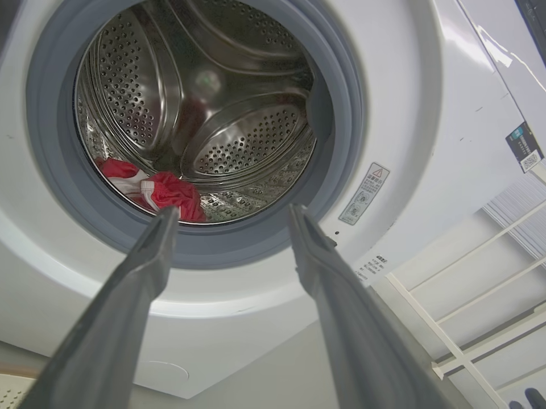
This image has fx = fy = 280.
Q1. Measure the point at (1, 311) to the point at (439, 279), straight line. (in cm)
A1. 250.1 centimeters

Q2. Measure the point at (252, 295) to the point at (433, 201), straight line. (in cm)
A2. 26.7 centimeters

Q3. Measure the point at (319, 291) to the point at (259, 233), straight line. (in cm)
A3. 31.0 centimeters

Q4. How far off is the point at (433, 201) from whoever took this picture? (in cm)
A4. 34.9 centimeters

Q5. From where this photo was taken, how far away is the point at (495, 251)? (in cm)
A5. 217.2 centimeters

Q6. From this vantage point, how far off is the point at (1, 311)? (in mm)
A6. 345 millimeters

